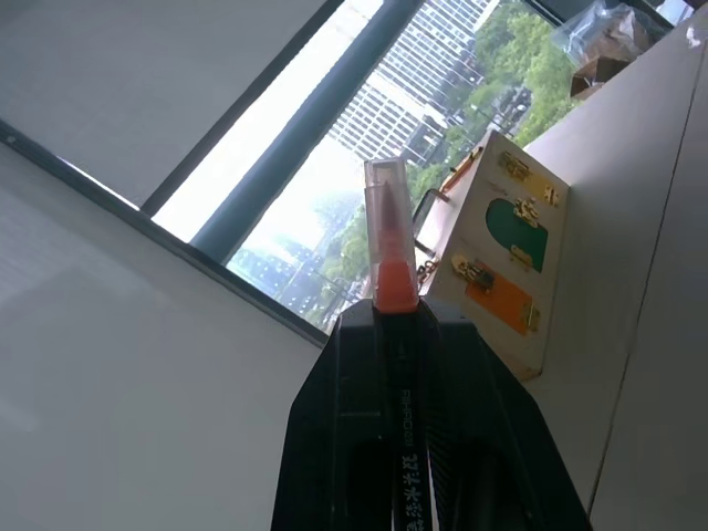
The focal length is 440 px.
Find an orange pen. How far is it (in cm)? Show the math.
Pixel: (389, 224)
Edge pixels: (384, 160), (397, 314)
Span in pixels = √((397 - 384)² + (314 - 160)²) = 155 px
Physical span ≈ 3.5 cm
Distance from the camera = focal length × physical span / span in pixels = 440 × 3.5 / 155 = 9.9 cm
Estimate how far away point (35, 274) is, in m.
0.59
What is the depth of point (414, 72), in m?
1.34
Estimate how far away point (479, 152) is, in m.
0.48
